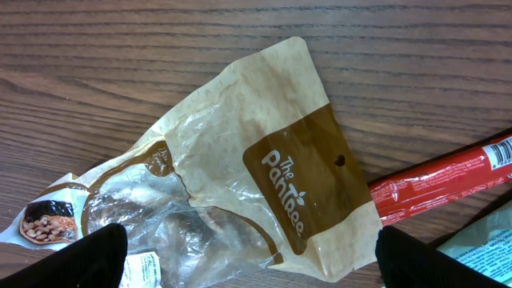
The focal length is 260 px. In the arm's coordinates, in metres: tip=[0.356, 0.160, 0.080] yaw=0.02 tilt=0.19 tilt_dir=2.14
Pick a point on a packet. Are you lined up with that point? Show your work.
Packet: at (234, 192)
Where the gripper would land: (263, 181)
Offset right in the picture ≈ -0.016 m
Offset up in the picture ≈ -0.009 m
Picture right, in the arm's axes = (cos(yaw), sin(yaw)) = (cos(0.02), sin(0.02)) = (1.000, 0.020)
Picture up, in the arm's axes = (-sin(yaw), cos(yaw)) = (-0.020, 1.000)
Move = offset right · picture right + offset up · picture up = -0.016 · (1.000, 0.020) + (-0.009) · (-0.020, 1.000) = (-0.016, -0.009) m
Target = tip + move = (0.356, 0.160) + (-0.016, -0.009) = (0.340, 0.151) m
Distance to move = √((-0.016)² + (-0.009)²) = 0.018 m
Lined up (within 0.02 m)? 0.018 < 0.02, so yes
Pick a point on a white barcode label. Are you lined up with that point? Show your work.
White barcode label: at (498, 151)
Where the gripper would land: (263, 181)
Offset right in the picture ≈ 0.134 m
Offset up in the picture ≈ 0.015 m
Picture right, in the arm's axes = (cos(yaw), sin(yaw)) = (cos(0.02), sin(0.02)) = (1.000, 0.020)
Picture up, in the arm's axes = (-sin(yaw), cos(yaw)) = (-0.020, 1.000)
Move = offset right · picture right + offset up · picture up = 0.134 · (1.000, 0.020) + 0.015 · (-0.020, 1.000) = (0.134, 0.018) m
Target = tip + move = (0.356, 0.160) + (0.134, 0.018) = (0.490, 0.178) m
Distance to move = √(0.134² + 0.018²) = 0.135 m
Lined up (within 0.02 m)? 0.135 ≥ 0.02, so no
